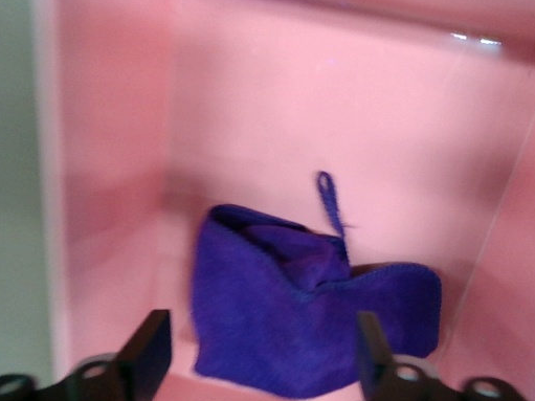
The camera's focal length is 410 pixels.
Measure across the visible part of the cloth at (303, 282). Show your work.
Actual size ≈ 12.3 cm
Edge pixels: (282, 219), (338, 388)
Size in pixels = sqrt((338 - 282)^2 + (388 - 219)^2) = 178 px
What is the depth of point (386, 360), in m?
0.119
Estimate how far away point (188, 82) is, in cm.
24.9
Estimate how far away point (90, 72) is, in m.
0.173
